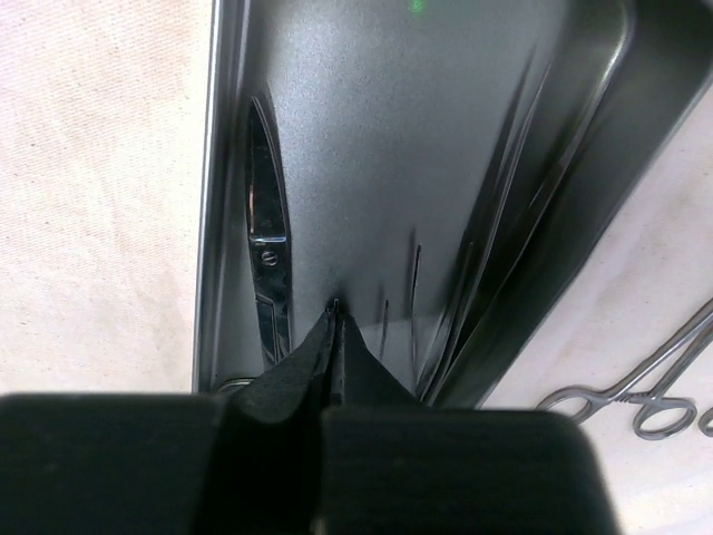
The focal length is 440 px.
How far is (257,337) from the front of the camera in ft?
0.507

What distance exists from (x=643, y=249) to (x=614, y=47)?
6.5 cm

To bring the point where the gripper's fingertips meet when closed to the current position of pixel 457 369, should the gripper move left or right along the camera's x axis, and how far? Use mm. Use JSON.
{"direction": "right", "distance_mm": 46}

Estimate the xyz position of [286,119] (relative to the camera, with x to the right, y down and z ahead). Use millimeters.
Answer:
(-17, -38, 109)

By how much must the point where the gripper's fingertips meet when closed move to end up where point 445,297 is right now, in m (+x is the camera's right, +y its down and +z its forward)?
(0.037, -0.009, 0.000)

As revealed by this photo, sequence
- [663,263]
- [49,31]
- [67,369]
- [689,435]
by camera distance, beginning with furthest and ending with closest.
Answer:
[689,435] → [67,369] → [663,263] → [49,31]

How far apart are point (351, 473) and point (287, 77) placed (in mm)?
95

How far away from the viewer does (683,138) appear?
114 millimetres

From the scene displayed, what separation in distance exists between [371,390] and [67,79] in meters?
0.099

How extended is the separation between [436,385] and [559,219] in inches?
3.23

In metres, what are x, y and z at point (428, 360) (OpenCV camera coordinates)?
(0.028, 0.035, 0.169)

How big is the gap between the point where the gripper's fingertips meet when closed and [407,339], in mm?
29

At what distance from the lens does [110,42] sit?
0.314 feet

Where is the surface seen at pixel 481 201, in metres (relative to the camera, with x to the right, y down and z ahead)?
(0.037, -0.020, 0.127)

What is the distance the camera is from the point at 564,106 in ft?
0.362

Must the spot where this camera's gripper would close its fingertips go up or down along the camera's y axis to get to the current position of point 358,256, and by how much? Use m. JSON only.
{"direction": "up", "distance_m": 0.022}

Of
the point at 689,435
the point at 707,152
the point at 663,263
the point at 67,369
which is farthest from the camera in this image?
the point at 689,435

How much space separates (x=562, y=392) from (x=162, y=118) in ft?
0.583

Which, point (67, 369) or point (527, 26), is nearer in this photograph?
point (527, 26)

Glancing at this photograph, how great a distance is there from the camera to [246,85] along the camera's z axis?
0.103 m

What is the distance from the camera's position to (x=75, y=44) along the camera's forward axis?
0.314 feet

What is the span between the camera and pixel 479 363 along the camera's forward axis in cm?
16.1

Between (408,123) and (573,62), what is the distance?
0.041 metres

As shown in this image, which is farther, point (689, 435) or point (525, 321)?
point (689, 435)

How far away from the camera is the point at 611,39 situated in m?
0.101

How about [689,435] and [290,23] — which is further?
[689,435]

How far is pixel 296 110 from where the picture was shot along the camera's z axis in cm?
10.8
